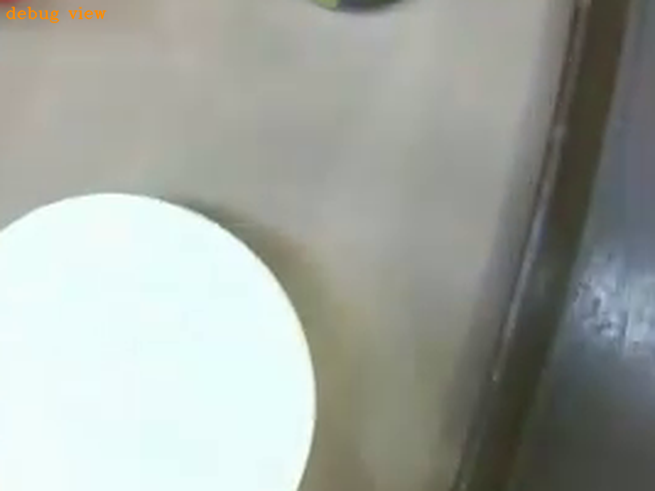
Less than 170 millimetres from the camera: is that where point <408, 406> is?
No

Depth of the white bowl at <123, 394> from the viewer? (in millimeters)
238 millimetres

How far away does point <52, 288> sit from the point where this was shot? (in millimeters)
236 millimetres

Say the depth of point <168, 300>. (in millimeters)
234 millimetres

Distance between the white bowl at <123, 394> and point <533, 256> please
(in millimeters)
119 millimetres

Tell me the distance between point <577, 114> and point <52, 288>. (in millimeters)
155 millimetres

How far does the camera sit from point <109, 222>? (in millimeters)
232 millimetres

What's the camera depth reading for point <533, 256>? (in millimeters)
241 millimetres

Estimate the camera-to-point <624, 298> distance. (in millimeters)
262 millimetres

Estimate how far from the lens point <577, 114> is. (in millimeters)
247 millimetres

